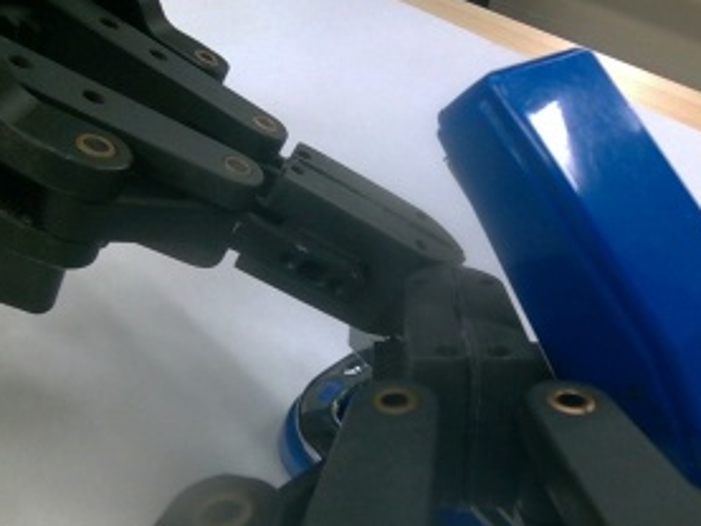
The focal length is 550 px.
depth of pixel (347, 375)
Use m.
Approximately 0.137 m
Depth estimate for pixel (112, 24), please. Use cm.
Approximately 11.1 cm
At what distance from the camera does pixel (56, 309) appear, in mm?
Approximately 179 mm
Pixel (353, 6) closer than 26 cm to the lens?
Nope
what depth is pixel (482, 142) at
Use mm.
Approximately 74 mm
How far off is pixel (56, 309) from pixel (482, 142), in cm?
Approximately 15.4 cm
